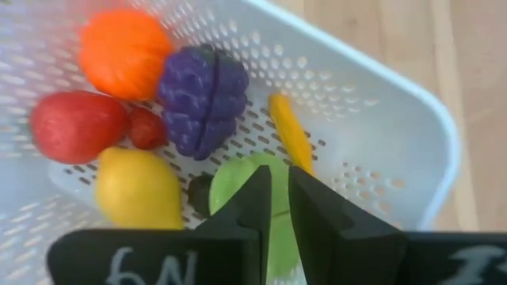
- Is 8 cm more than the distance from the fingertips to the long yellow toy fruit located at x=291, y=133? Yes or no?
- Yes.
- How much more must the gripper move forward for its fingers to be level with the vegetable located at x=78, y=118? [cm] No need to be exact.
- About 4 cm.
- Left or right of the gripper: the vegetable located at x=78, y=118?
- Left.
